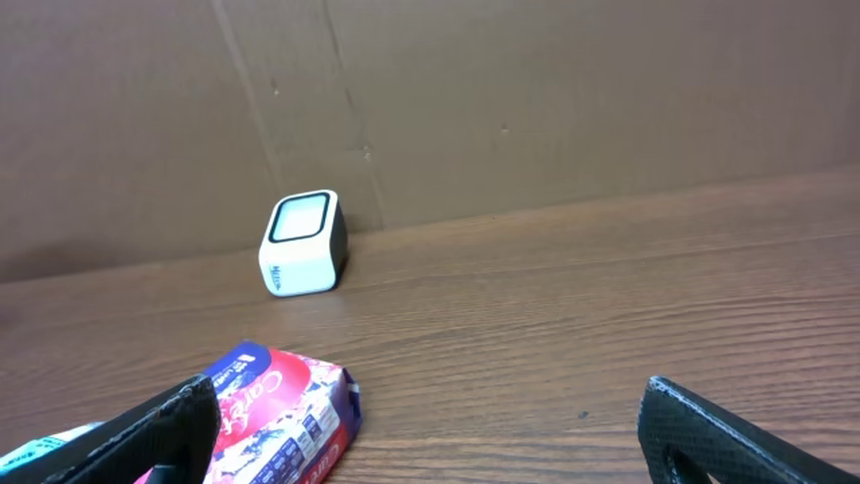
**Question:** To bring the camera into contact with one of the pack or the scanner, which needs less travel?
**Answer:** the pack

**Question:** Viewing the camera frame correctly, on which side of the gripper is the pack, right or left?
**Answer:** left

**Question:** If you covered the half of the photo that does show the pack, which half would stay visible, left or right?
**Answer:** right

